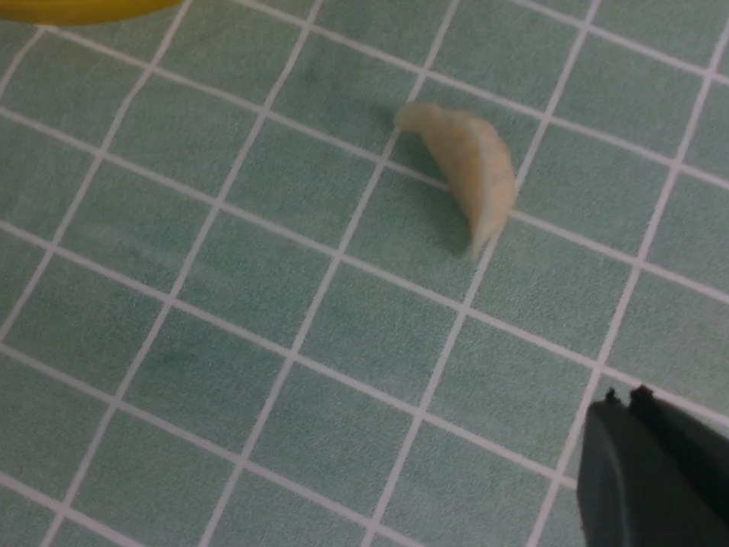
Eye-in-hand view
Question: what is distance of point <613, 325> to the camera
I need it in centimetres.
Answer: 24.2 cm.

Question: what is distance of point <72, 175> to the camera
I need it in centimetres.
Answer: 26.4 cm.

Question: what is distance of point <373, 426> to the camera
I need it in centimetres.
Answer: 23.7 cm.

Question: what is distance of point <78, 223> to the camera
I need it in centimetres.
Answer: 26.0 cm.

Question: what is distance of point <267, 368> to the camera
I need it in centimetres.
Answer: 24.4 cm.

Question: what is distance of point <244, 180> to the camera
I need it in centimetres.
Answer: 26.1 cm.

